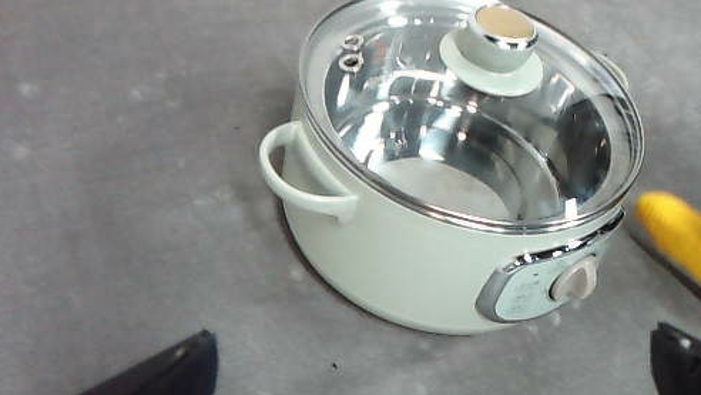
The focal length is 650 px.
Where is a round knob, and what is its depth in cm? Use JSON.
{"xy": [574, 284], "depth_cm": 42.0}
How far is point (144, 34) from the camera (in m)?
0.605
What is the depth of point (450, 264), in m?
0.387
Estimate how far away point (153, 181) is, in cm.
50.0
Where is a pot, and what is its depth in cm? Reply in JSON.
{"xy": [463, 146], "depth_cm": 55.6}
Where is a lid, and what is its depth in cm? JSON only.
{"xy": [435, 144], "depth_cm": 55.8}
